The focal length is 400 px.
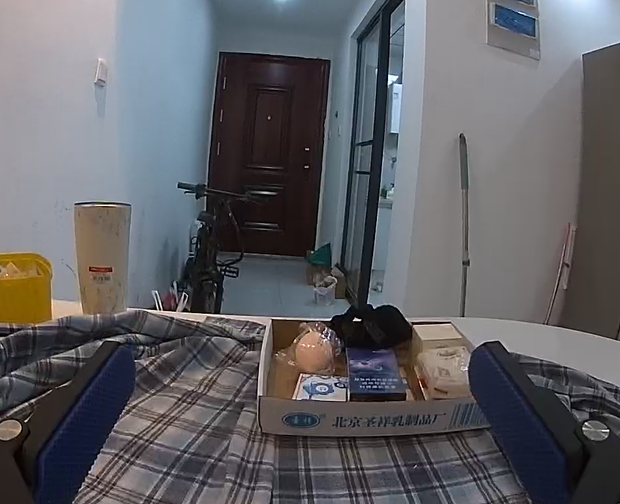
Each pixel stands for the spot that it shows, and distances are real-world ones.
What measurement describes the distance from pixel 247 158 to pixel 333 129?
97.4cm

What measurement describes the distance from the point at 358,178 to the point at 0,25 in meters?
2.643

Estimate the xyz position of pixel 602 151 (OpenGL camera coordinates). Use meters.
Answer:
(1.425, 0.457, -1.523)

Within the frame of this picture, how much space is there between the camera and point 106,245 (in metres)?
0.473

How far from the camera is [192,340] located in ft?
1.434

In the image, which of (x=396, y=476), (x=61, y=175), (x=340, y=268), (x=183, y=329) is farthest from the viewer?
(x=340, y=268)

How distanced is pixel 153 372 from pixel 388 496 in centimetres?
26.0

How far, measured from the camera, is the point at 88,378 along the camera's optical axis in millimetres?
88

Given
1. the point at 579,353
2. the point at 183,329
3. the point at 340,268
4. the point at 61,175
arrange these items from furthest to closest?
the point at 340,268, the point at 61,175, the point at 579,353, the point at 183,329

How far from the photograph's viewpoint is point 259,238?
4.324m

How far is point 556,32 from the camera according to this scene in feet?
5.064

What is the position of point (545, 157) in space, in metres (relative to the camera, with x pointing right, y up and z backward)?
(1.144, 0.440, -1.662)

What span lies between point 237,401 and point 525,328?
517 millimetres

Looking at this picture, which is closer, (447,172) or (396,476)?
(396,476)

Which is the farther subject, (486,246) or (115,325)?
(486,246)

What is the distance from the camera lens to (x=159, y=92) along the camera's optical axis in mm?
1977

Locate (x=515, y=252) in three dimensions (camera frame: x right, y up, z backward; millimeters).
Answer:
(972, -15, -1724)

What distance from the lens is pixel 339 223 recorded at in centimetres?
351.2

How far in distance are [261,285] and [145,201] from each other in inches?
60.64

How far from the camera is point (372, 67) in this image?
2700 millimetres

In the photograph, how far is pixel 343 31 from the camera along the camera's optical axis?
354.2 centimetres

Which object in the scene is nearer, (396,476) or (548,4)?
(396,476)

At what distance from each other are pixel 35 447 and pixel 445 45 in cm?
185.1
